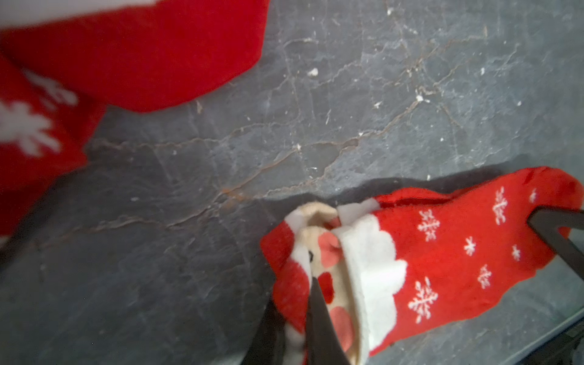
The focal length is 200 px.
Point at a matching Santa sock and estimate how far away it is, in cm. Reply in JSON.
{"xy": [422, 259], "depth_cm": 11.1}
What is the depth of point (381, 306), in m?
0.100
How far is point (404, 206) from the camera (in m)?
0.110
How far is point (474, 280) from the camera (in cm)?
12.9
